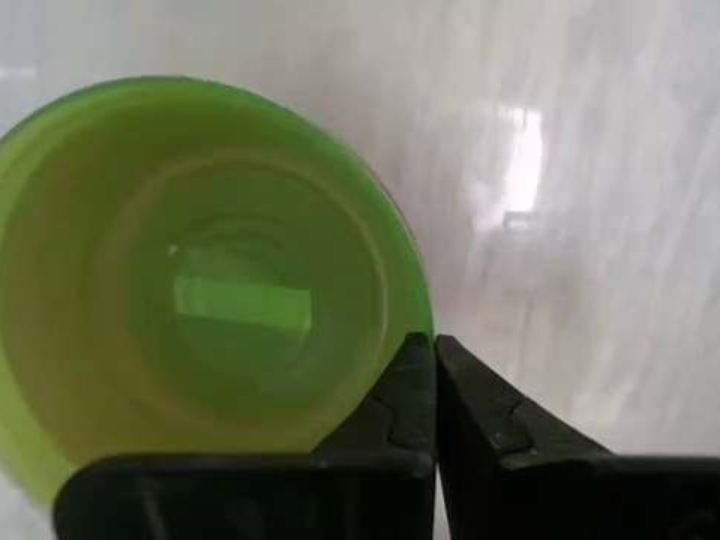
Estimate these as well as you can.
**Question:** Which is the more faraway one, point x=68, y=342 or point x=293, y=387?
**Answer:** point x=293, y=387

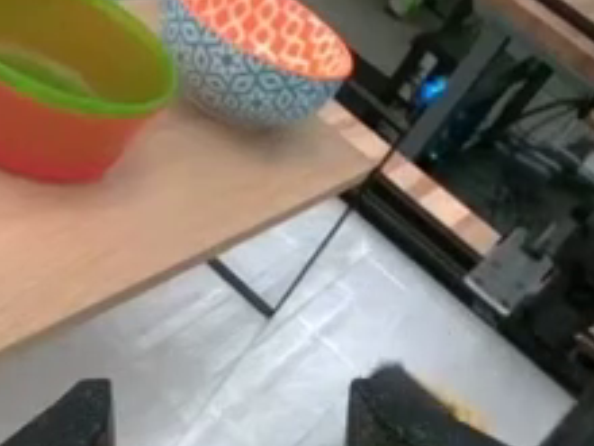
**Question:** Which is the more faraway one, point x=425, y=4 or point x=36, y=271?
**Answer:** point x=425, y=4

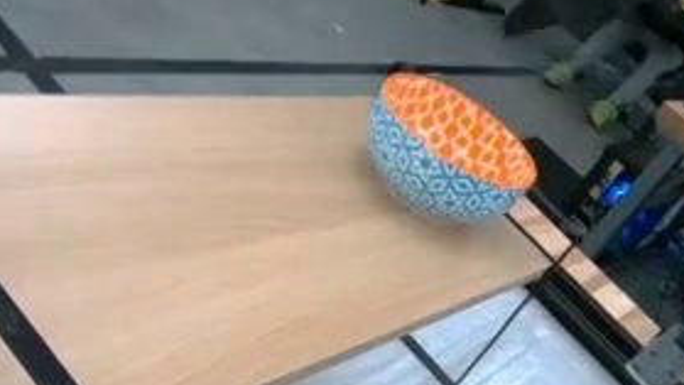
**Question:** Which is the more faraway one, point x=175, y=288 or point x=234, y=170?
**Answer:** point x=234, y=170

